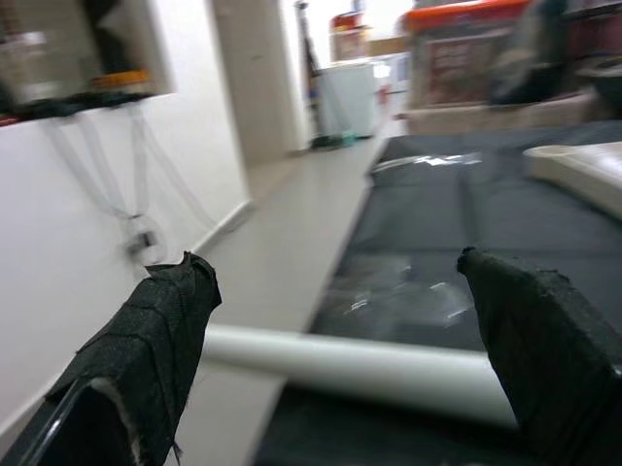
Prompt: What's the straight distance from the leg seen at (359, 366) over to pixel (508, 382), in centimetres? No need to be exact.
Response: 16 cm

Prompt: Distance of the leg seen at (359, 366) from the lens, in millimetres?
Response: 235 mm

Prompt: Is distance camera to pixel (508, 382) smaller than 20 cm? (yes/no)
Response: Yes

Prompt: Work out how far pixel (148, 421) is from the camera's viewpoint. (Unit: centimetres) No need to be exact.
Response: 7 cm

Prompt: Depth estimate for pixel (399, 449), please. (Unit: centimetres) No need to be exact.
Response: 20 cm

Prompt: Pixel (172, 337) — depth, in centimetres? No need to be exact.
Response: 7 cm

